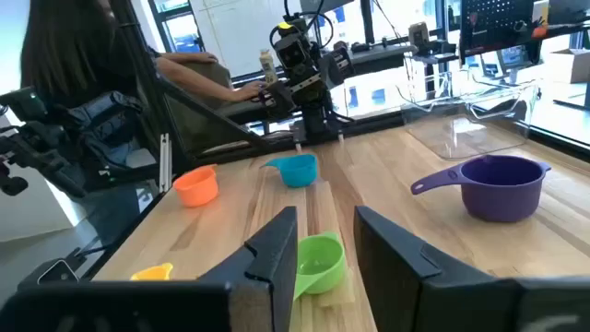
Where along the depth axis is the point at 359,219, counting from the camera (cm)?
Around 9.8 centimeters.

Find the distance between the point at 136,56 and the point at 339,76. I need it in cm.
Somewhere around 46.7 centimeters.

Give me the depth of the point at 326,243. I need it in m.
Its depth is about 0.344 meters.

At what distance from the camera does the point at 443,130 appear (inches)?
Its depth is about 20.8 inches.

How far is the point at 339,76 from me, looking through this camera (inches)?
22.1 inches.

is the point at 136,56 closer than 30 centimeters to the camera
no

